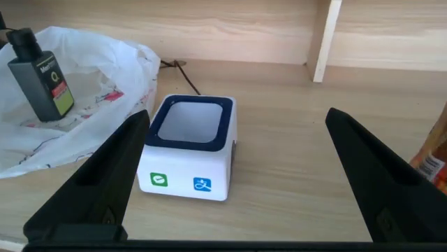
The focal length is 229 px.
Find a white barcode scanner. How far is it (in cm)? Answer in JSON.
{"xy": [189, 151], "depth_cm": 22.7}
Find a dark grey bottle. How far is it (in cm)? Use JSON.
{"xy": [40, 80], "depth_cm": 35.3}
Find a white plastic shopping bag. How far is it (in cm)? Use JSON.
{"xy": [136, 63], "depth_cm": 44.6}
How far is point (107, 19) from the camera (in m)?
0.615
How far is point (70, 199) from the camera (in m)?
0.070
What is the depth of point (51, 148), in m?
0.280
